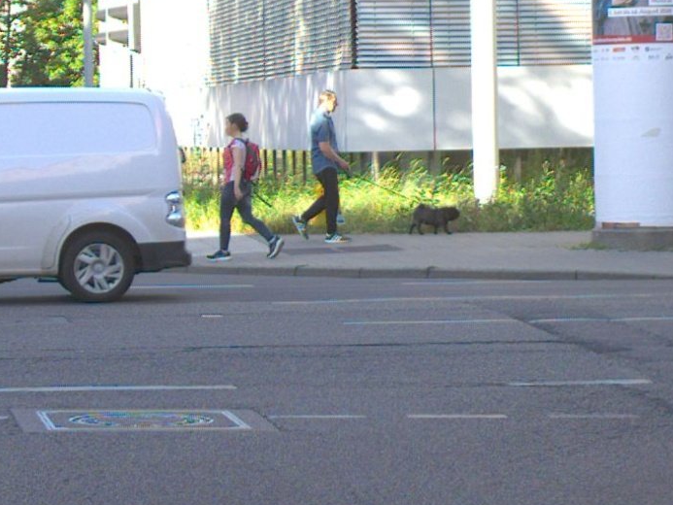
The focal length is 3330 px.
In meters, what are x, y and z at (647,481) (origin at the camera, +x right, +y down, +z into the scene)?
(1.34, 0.99, 14.50)

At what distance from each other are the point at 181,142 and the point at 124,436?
12.6 meters

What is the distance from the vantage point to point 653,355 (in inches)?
821

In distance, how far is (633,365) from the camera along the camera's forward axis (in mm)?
20003

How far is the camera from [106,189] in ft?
92.6

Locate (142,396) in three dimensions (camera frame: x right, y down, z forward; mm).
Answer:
(-1060, 781, 18156)

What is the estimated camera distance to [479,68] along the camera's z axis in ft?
155

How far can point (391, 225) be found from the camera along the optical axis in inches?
1594

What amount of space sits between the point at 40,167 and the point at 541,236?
11.3 metres

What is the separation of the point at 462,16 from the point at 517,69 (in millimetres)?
4153

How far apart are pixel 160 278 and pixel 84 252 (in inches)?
27.4

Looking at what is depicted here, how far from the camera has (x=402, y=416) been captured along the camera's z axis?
55.8 feet

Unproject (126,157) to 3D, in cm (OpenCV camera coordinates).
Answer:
(-178, -80, 2824)

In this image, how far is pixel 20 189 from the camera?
2812 cm

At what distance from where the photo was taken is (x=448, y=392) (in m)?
18.4

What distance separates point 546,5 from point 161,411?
30.7 meters

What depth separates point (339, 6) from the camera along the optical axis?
168 ft
